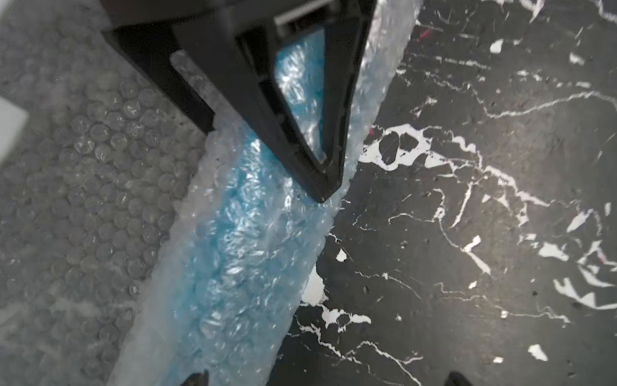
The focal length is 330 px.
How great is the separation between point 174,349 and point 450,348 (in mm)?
134

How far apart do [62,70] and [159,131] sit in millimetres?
72

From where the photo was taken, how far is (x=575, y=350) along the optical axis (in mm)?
160

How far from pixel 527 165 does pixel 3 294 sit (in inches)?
11.98

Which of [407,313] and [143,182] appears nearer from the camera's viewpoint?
[407,313]

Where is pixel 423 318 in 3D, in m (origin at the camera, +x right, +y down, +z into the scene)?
(0.062, 0.063, 0.170)

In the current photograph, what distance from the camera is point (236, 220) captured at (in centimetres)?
12.3

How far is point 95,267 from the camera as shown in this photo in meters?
0.194

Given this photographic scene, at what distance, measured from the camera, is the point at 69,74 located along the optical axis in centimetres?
21.0

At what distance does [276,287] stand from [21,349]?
0.167 meters

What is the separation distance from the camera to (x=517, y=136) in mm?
176

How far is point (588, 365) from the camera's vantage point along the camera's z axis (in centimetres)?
15.8

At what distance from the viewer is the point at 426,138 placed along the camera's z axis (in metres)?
0.181

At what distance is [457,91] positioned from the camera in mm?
182

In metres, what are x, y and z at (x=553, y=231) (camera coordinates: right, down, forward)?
(0.131, 0.019, 0.168)

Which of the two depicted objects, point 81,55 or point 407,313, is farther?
point 81,55

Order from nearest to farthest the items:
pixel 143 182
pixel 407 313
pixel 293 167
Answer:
pixel 293 167 < pixel 407 313 < pixel 143 182

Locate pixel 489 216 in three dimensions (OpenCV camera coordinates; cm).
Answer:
(9.8, 1.2, 17.3)

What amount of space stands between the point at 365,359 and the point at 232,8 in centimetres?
16.2

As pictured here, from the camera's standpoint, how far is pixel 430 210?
0.176 meters

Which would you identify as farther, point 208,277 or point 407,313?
point 407,313

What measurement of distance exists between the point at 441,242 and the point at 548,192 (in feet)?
0.206

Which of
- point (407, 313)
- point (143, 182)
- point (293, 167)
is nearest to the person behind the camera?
point (293, 167)
